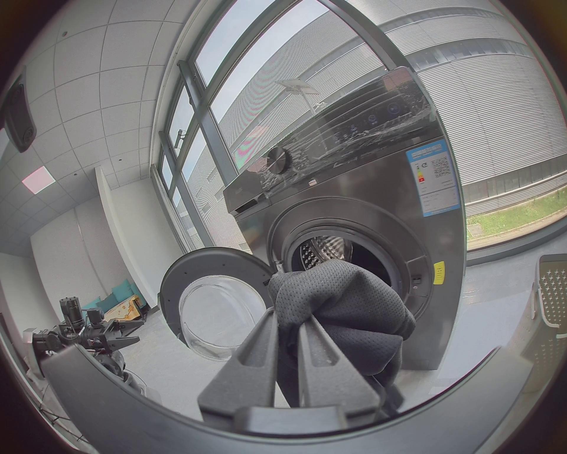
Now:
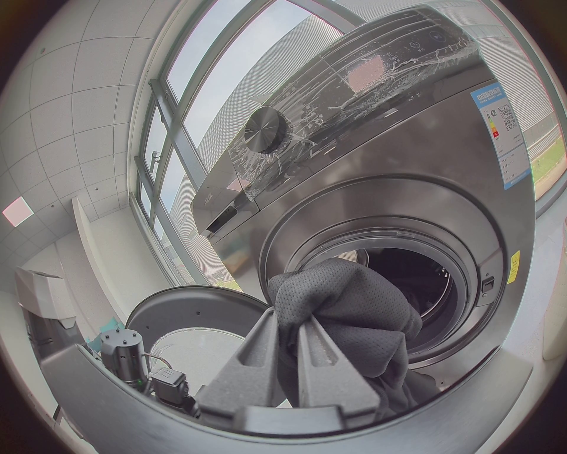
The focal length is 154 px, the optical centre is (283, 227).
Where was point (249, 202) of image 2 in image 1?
[266, 199]
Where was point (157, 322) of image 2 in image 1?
[193, 270]
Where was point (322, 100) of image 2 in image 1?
[310, 151]
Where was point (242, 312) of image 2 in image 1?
[253, 268]
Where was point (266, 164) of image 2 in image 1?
[277, 180]
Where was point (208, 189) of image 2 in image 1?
[239, 185]
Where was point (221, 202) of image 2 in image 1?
[248, 195]
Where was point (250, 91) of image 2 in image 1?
[275, 87]
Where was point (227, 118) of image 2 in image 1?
[252, 109]
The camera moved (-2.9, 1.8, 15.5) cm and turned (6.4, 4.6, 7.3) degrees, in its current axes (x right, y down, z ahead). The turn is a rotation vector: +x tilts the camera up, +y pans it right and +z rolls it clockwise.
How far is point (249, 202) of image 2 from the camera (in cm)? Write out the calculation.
Match in image 1: (266, 199)
Lens distortion: small
Without the rotation = (266, 199) rotated by (-6.4, -4.6, -7.3) degrees = (251, 219)
Shift in y = 219 - 202 = 17 px
Pixels from centre = 219 - 227 = -8 px
Depth = (focal length * move down - pixels from centre * move ahead) / shift = (154 * 1.8 - (-8) * 15.5) / 17 = (277.2 - (-124)) / 17 = 401.2 / 17 = 23.6 cm
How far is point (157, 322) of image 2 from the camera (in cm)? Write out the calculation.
Match in image 1: (193, 270)
Lens distortion: too large to triangulate
Depth ≈ 22.6 cm
